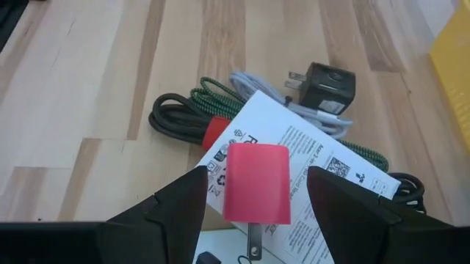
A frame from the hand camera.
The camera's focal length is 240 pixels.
Putting the red-pink plug block @ <257, 184> and the black charger in a lunchbox without changing their sideways order in the image, on which side does the black charger end up: right or left? Answer in JSON. Answer: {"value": "right"}
If the true camera distance of the red-pink plug block @ <257, 184> were mistakenly recorded as the distance of the black charger, would the recorded value for the black charger be too low or too high? Answer in JSON. Answer: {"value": "too low"}
Suppose the black charger stays put and the red-pink plug block @ <257, 184> is blown away from it. Would the red-pink plug block @ <257, 184> drift to the right in the photo? Answer in JSON. Answer: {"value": "no"}
If an editor dragged the two together until they overlapped, respecting occlusion by depth, which of the red-pink plug block @ <257, 184> or the black charger would stay fully visible? Answer in JSON. Answer: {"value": "the red-pink plug block"}
